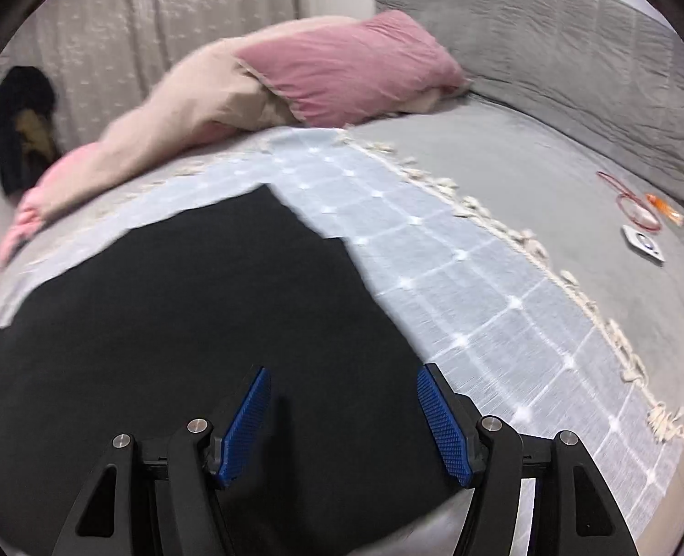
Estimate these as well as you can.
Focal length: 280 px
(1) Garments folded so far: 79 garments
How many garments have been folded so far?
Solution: So far, 79 garments have been folded.
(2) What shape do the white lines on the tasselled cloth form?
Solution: The white lines cross to form a grid of diamond shapes.
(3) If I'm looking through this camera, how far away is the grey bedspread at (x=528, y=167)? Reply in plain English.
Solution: The distance from the camera to the grey bedspread at (x=528, y=167) is 429 mm.
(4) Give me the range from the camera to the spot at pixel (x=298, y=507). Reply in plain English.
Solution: The spot at pixel (x=298, y=507) lies at roughly 105 mm from the camera.
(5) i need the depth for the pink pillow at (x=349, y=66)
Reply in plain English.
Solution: From the viewpoint of this photo, the pink pillow at (x=349, y=66) is 533 mm away.
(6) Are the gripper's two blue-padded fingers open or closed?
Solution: The two fingers are open, with a gap between them.
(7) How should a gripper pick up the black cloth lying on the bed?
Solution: It should pinch a raised edge or fold of the black cloth and lift slowly, so that it doesn't catch the cover underneath.
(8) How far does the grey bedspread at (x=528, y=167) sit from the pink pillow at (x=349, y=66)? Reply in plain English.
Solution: The estimated distance from the grey bedspread at (x=528, y=167) to the pink pillow at (x=349, y=66) is 451 mm.
